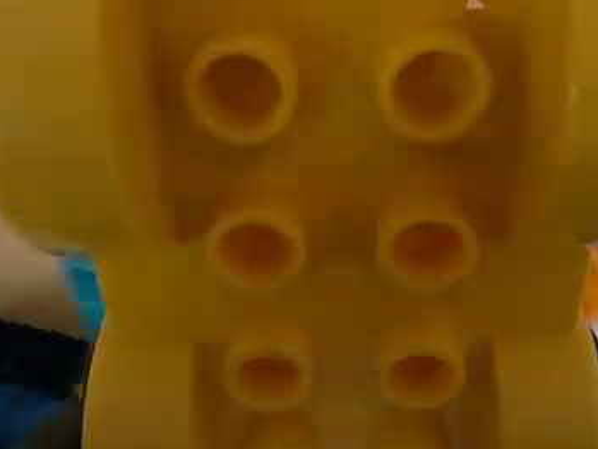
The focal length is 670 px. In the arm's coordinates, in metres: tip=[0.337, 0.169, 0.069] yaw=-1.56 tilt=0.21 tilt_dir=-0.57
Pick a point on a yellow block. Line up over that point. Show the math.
Yellow block: at (334, 177)
Spot straight below the gripper: (343, 413)
Gap right in the image ≈ -0.003 m
Gap up in the image ≈ 0.041 m
Image right, in the arm's axes = (cos(yaw), sin(yaw)) = (cos(-1.56), sin(-1.56)) = (0.011, -1.000)
Image up, in the arm's axes = (-sin(yaw), cos(yaw)) = (1.000, 0.011)
Move = gap right · image right + gap up · image up = -0.003 · (0.011, -1.000) + 0.041 · (1.000, 0.011) = (0.041, 0.003) m
Goal = tip + move = (0.337, 0.169) + (0.041, 0.003) = (0.378, 0.172) m
Length of the move = √(0.041² + 0.003²) = 0.041 m
Lined up to begin with (within 0.02 m)? 0.041 ≥ 0.02, so no
